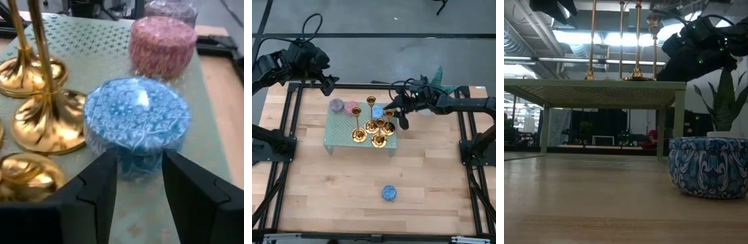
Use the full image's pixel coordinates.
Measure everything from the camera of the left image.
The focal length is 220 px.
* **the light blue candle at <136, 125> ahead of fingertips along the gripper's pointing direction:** 16 millimeters.
